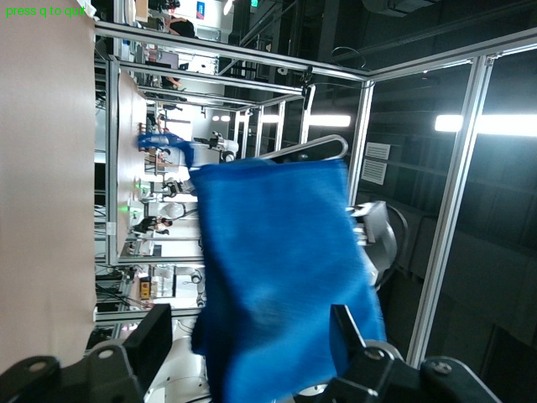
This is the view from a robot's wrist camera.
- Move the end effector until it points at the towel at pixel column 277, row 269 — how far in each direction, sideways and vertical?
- Roughly 0.5in to the right and 0.9in up.
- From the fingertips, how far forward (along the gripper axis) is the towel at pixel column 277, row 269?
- It's 1.1in.
